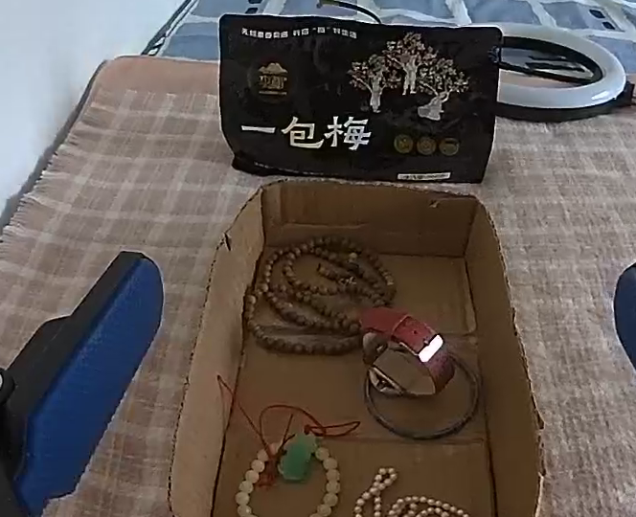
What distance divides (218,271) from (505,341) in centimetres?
18.0

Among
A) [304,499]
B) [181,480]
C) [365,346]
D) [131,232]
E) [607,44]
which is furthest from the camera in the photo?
[607,44]

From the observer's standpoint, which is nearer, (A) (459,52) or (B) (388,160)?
(A) (459,52)

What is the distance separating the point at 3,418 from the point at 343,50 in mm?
431

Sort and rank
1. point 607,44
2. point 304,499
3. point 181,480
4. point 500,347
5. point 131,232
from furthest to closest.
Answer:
point 607,44 > point 131,232 > point 500,347 > point 304,499 > point 181,480

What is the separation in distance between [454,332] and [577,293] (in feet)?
0.349

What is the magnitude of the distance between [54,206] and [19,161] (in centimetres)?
7.0

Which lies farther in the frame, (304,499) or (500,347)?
(500,347)

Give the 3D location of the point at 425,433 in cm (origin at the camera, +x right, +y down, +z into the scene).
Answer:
(6.2, 10.9, 34.6)

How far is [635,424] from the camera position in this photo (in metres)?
0.335

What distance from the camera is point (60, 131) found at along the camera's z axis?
0.588 m

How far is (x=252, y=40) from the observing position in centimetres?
46.3

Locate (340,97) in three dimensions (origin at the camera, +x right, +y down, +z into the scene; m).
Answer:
(0.018, -0.136, 0.484)

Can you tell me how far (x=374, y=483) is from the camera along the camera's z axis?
320mm

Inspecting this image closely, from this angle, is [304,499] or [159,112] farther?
[159,112]

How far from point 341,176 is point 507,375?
0.256 metres

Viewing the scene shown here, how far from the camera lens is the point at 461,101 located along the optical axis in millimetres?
471

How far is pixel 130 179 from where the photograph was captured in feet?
1.740

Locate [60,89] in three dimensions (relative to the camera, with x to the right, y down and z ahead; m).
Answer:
(-0.281, -0.165, 0.575)

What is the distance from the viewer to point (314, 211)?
1.440 ft

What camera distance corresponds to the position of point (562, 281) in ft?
1.409

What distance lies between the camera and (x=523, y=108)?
59.2cm

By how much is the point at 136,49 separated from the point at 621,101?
639 mm
